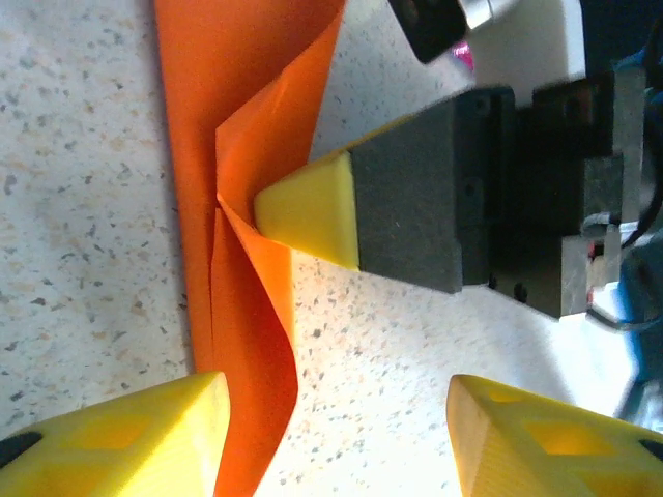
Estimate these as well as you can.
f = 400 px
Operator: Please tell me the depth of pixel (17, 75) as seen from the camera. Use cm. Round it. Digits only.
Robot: 10
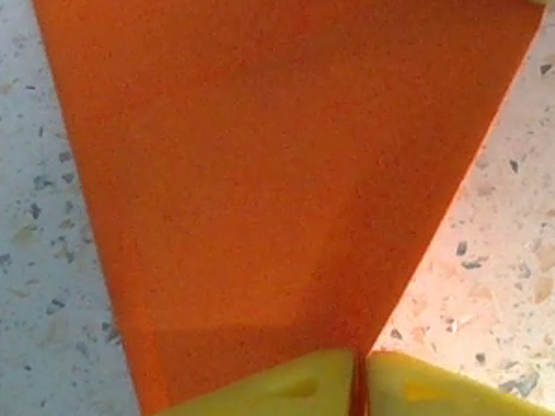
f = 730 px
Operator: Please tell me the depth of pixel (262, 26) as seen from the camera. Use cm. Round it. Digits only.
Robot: 13
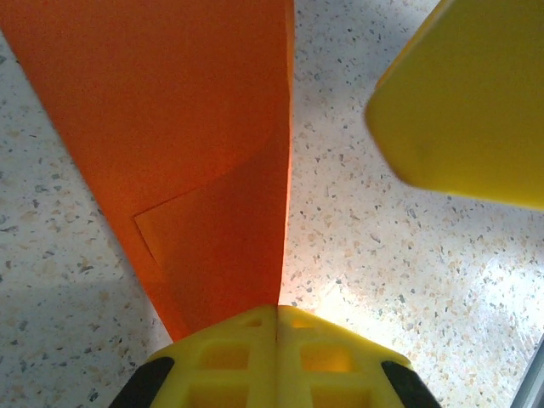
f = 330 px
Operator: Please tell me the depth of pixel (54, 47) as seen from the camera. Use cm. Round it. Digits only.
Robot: 11
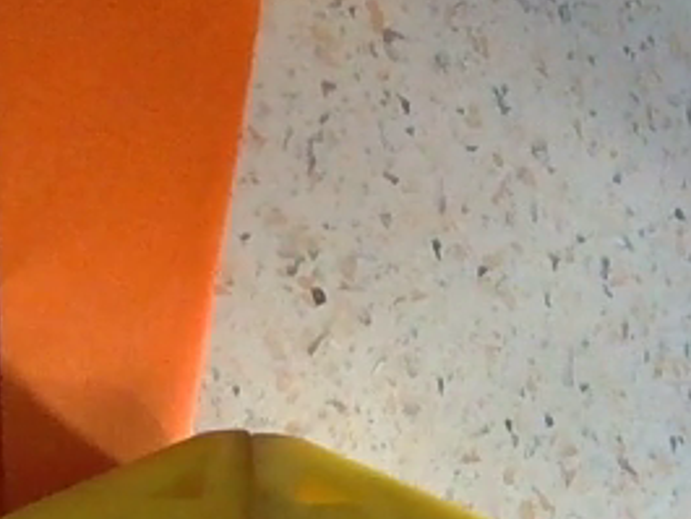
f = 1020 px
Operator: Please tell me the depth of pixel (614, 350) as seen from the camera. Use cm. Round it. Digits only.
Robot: 16
